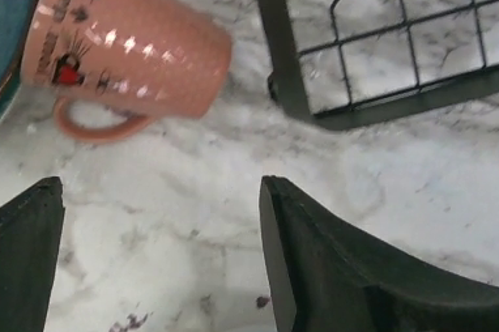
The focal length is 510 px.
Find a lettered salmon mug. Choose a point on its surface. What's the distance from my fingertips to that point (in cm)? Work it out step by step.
Where the fingertips would meet: pixel (162, 190), depth ≈ 14.9 cm
Lettered salmon mug: pixel (116, 43), depth ≈ 22.1 cm
Ahead = object depth - fingertip depth = 22.1 - 14.9 = 7.2 cm
Right of the fingertips ≈ -2.3 cm
Down from the fingertips ≈ -5.3 cm
Straight-line distance = sqrt(ahead^2 + right^2 + down^2) = sqrt(7.2^2 + (-2.3)^2 + (-5.3)^2) = 9.2 cm
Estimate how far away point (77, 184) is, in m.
0.297
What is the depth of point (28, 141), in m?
0.292
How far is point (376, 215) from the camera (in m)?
0.303
